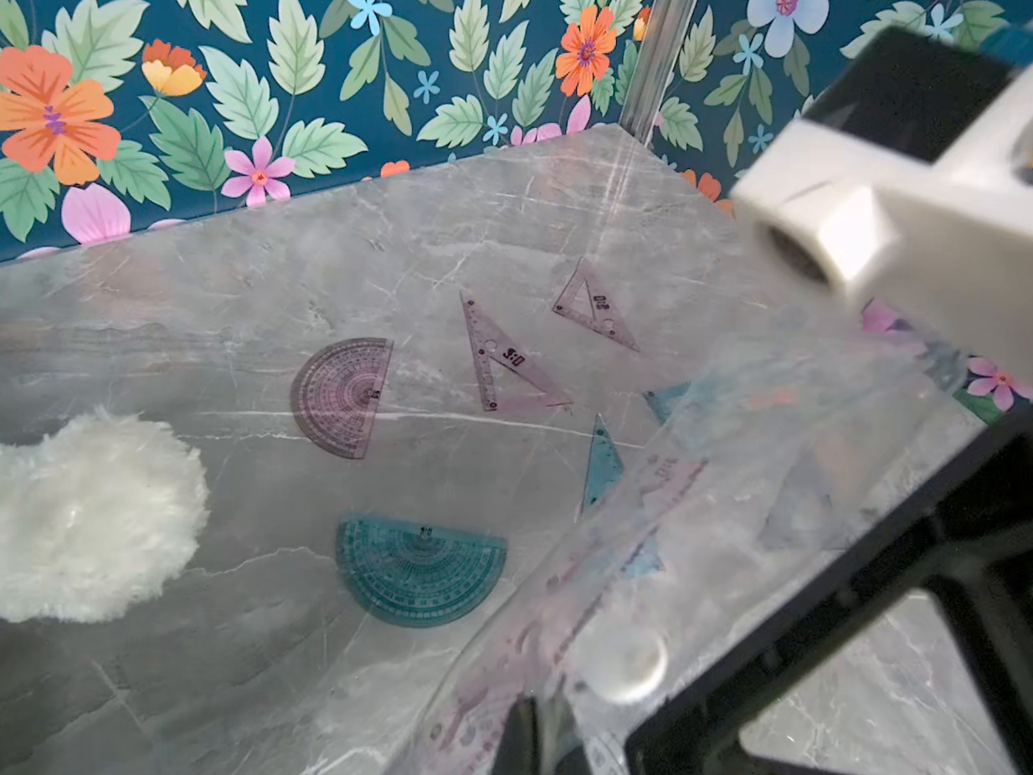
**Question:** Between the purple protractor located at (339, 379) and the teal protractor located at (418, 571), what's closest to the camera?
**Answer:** The nearer to the camera, of the purple protractor located at (339, 379) and the teal protractor located at (418, 571), is the teal protractor.

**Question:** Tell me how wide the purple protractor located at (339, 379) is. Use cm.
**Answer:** The purple protractor located at (339, 379) is approximately 5.7 centimetres in width.

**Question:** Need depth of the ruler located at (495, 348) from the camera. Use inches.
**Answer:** Along the camera's viewing axis, the ruler located at (495, 348) is 17.4 inches out.

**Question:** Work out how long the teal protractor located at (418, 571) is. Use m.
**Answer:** Along its longest axis, the teal protractor located at (418, 571) measures 0.089 metres.

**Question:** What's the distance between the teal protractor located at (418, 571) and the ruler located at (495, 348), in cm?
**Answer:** The estimated distance from the ruler located at (495, 348) to the teal protractor located at (418, 571) is 18.0 centimetres.

